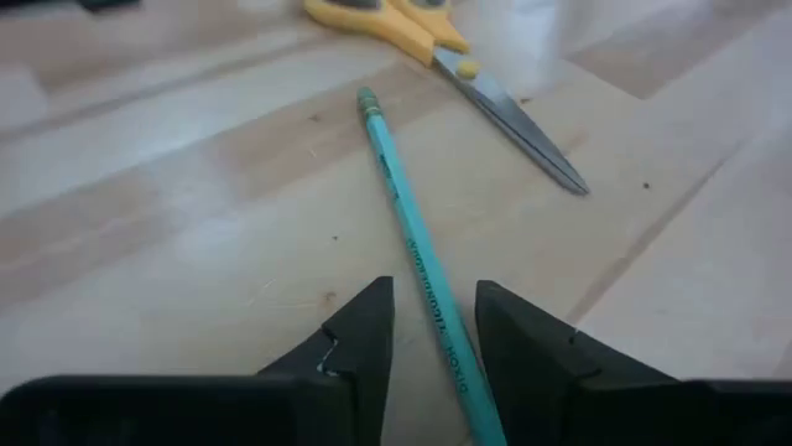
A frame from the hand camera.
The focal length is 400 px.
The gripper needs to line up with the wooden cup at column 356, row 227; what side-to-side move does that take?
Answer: Not in the image
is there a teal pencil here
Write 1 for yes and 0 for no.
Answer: 1
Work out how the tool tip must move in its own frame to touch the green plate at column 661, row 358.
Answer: Can't see any green plate
